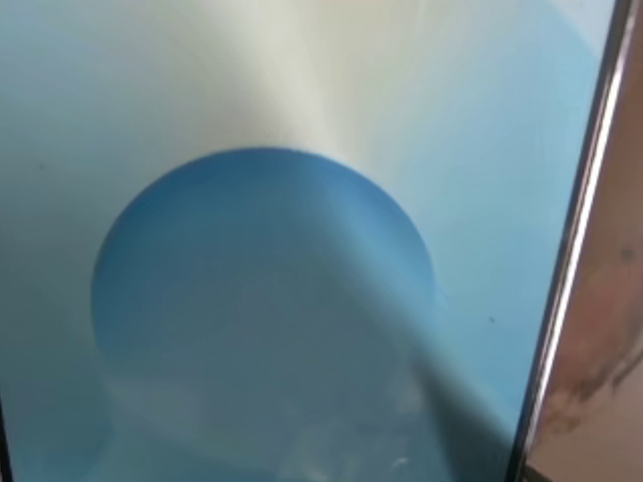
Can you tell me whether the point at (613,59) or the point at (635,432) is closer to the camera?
the point at (613,59)

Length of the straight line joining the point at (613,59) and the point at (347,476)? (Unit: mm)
58 mm

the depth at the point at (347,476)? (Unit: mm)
85 mm

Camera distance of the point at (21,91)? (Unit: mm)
65 mm

